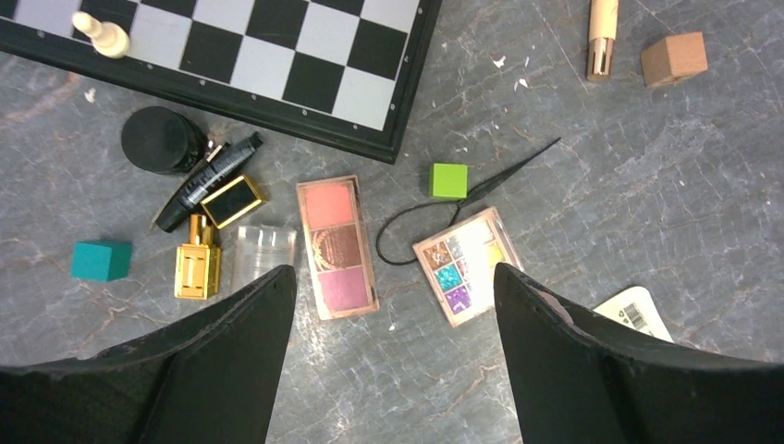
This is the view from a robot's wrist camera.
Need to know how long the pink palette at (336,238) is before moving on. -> Around 4.1 inches long.
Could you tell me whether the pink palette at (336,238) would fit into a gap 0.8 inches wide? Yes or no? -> no
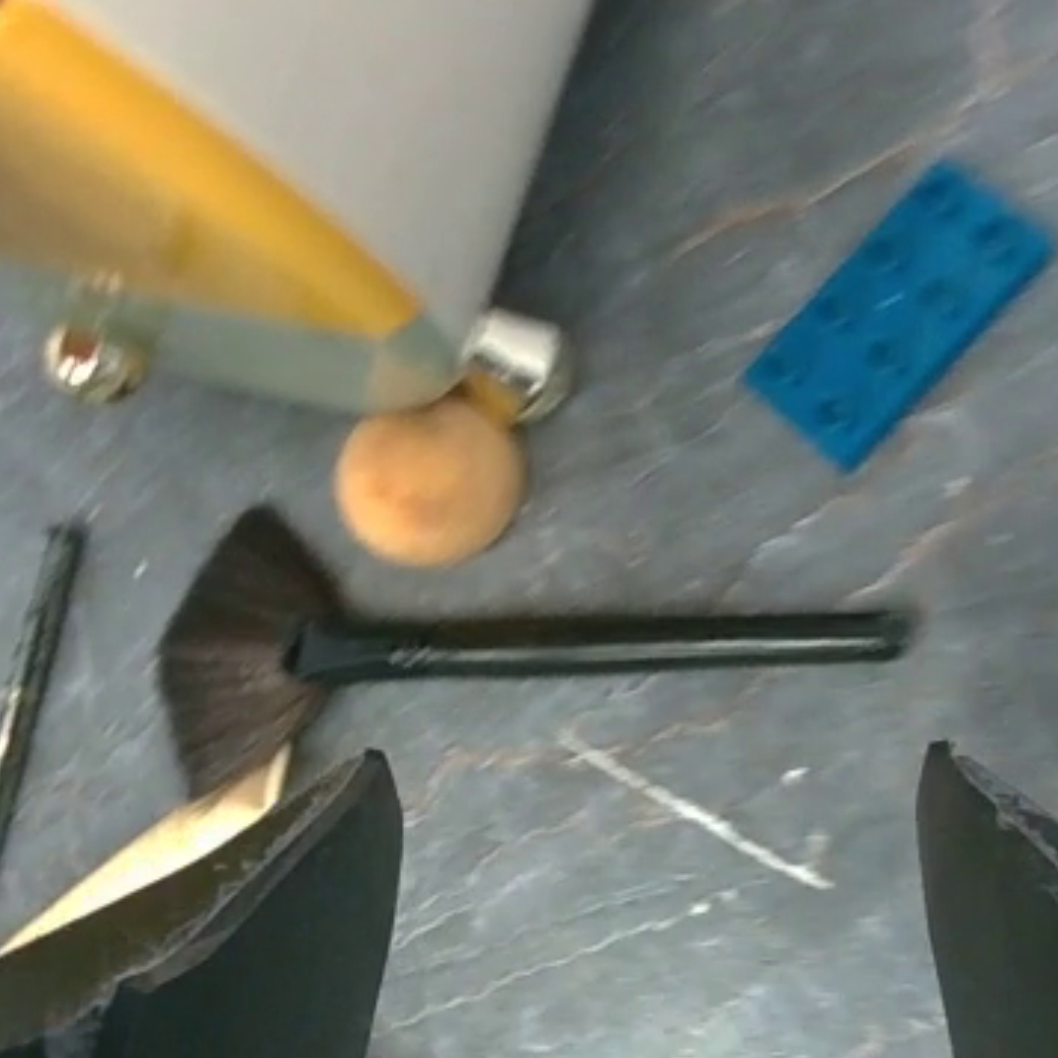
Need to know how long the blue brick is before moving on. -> Around 2.5 inches long.
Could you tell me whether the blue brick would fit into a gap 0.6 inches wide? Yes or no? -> no
